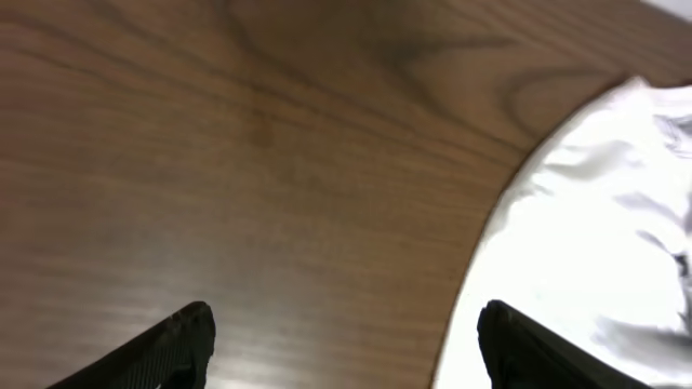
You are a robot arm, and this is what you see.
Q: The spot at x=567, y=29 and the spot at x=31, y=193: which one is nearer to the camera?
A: It looks like the spot at x=31, y=193 is nearer.
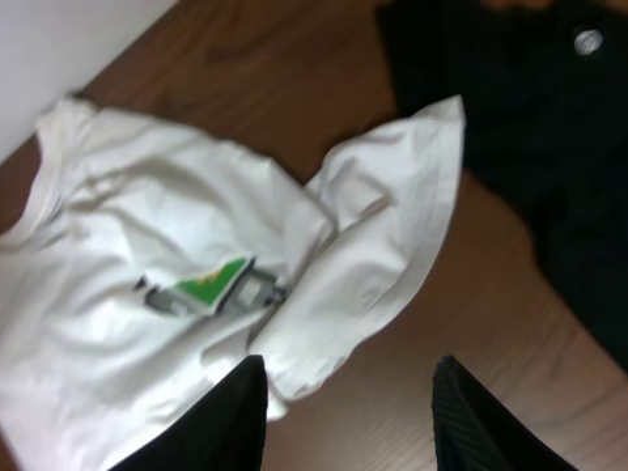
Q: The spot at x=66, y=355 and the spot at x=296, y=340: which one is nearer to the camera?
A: It looks like the spot at x=296, y=340 is nearer.
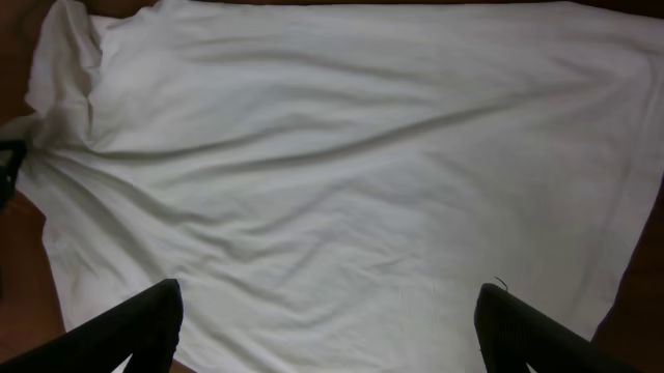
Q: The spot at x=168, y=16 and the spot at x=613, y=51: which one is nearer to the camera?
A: It looks like the spot at x=613, y=51 is nearer.
